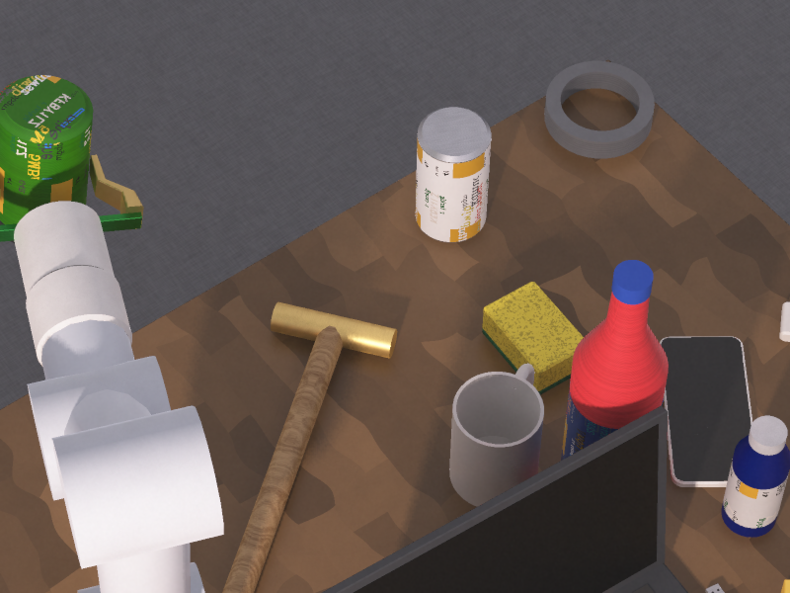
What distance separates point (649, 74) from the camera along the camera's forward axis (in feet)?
10.527

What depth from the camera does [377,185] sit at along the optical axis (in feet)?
10.125

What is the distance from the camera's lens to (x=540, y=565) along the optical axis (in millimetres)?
1851

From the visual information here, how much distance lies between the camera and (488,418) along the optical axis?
2018 mm

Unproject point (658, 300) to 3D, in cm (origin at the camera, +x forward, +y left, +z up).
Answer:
(213.5, -23.9, -0.4)

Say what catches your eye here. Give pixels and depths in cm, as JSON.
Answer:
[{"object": "mug", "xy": [495, 421], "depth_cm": 202.2}, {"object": "phone", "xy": [705, 407], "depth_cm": 205.5}]

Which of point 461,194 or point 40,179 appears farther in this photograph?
point 461,194

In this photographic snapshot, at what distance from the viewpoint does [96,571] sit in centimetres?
195.9

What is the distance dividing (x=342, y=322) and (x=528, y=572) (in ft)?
1.122

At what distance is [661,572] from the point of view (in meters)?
1.950

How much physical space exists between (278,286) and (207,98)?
107.6 cm

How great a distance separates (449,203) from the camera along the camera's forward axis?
2.122 m

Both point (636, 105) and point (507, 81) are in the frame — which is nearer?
point (636, 105)

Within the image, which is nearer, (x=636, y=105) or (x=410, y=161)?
(x=636, y=105)

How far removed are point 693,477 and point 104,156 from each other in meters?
1.319

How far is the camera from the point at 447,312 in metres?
2.125

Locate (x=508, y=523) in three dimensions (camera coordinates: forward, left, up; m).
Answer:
(1.788, -0.086, -0.173)

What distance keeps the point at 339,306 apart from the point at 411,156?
3.314 ft
